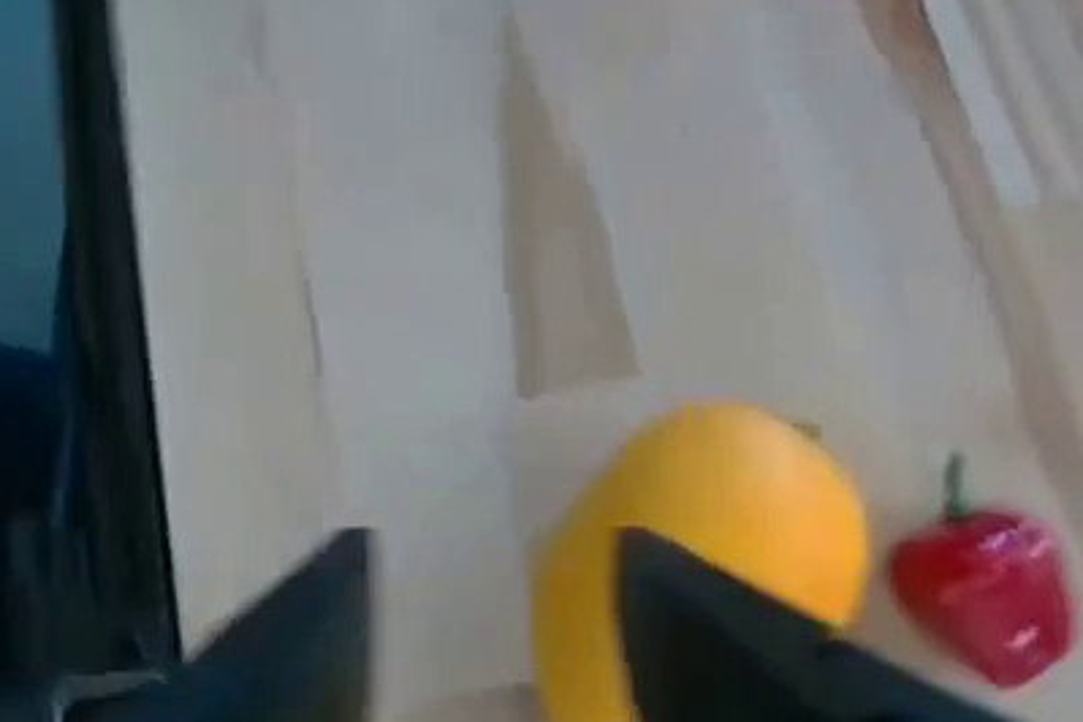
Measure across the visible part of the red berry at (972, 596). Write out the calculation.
True span ≈ 3.2 cm
Edges: (936, 638), (1038, 522)
Apparent span = √((1038 - 936)² + (638 - 522)²) = 154 px
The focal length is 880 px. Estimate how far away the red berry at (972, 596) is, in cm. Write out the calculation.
Depth = focal length · true span / apparent span = 880 · 3.2 / 154 = 18.3 cm
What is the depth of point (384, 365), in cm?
23.7
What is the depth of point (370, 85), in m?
0.255
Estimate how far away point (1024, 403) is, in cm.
20.1
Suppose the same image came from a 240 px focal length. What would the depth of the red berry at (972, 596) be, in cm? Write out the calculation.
Depth = focal length · true span / apparent span = 240 · 3.2 / 154 = 5.0 cm
